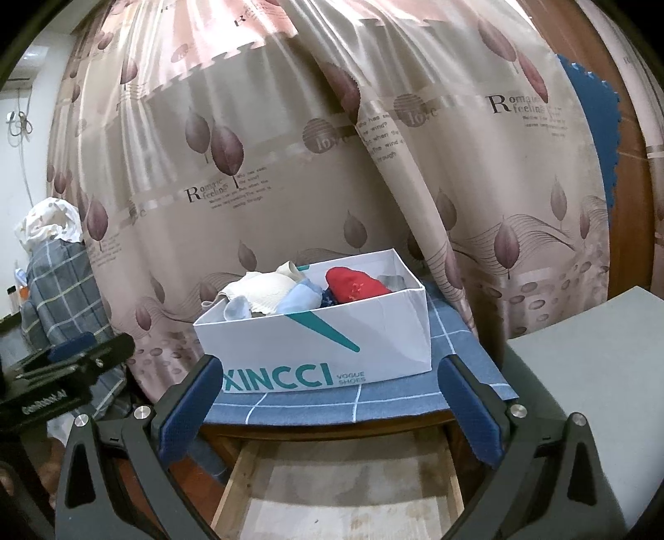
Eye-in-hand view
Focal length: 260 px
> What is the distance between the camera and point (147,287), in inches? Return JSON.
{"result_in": 24.6}
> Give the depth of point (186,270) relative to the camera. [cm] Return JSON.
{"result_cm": 64.2}
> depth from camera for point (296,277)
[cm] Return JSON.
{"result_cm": 47.7}
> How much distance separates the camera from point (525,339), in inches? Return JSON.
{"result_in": 12.8}
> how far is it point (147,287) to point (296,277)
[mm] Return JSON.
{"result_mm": 507}
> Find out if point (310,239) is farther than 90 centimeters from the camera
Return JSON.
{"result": false}
